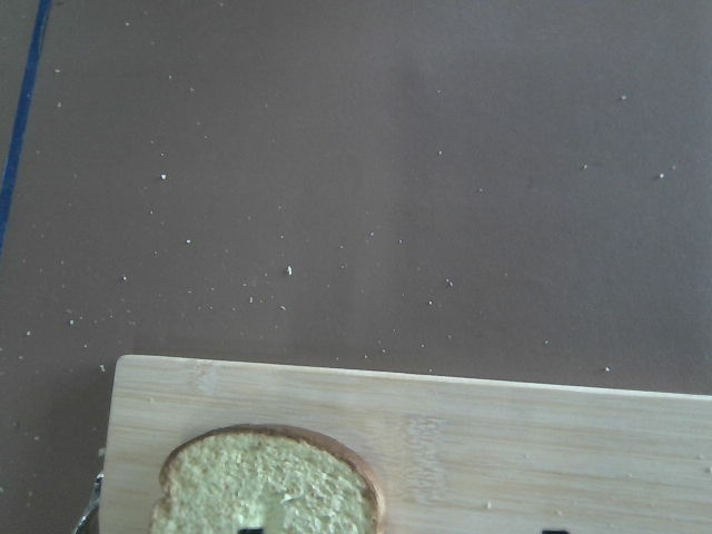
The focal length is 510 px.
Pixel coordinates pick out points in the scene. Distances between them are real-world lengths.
What distance is there between the spot at pixel column 543, row 164 and the spot at pixel column 157, row 350?
Best guess: 22.8 cm.

If you measured from the camera, would the spot at pixel column 171, row 477 or the spot at pixel column 25, row 355 be closer?
the spot at pixel column 171, row 477

Where along the depth axis is the spot at pixel column 652, row 139, counting from the camera?
The camera is 24.8 cm from the spot at pixel column 652, row 139.

Checking: how far is the spot at pixel column 579, row 496 from my camera right now?
21.7 cm.

how far away is the spot at pixel column 543, row 164 from the camera in this shot
That's 25.7 cm.

What's the range from the camera to the spot at pixel column 157, row 350?
Roughly 28.5 cm from the viewpoint.

If you measured straight from the spot at pixel column 25, row 355 to the spot at pixel column 171, row 477 with a ruler, what would you get?
Estimated: 13.6 cm.

Not the pixel distance, the real one: how far is the spot at pixel column 92, row 501 from the spot at pixel column 652, row 139?
About 34.1 cm.

